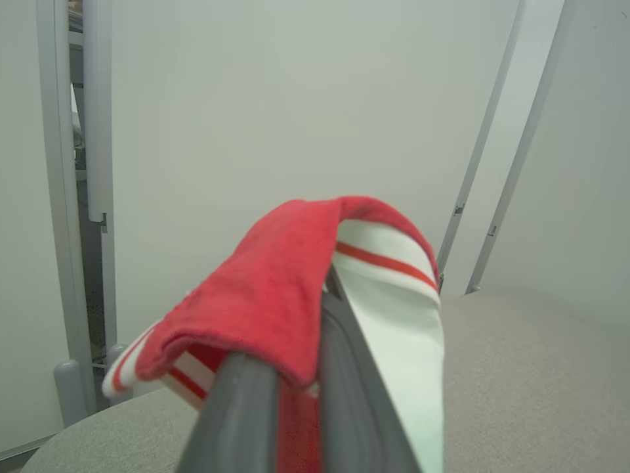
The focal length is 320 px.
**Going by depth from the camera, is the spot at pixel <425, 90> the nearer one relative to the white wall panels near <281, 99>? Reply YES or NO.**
NO

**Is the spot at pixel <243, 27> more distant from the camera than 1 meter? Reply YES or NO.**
NO

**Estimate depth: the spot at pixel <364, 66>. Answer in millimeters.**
679

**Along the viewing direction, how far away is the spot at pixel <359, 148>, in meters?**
0.767

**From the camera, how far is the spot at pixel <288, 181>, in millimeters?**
678

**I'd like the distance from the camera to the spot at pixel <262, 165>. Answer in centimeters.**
62.4

